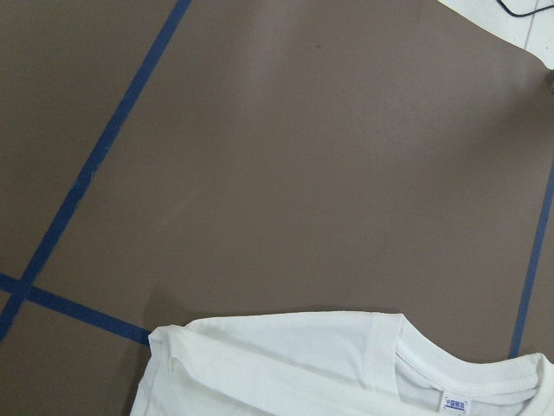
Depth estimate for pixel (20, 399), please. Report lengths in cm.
Roughly 26 centimeters
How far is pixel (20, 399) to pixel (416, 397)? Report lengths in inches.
Roughly 12 inches
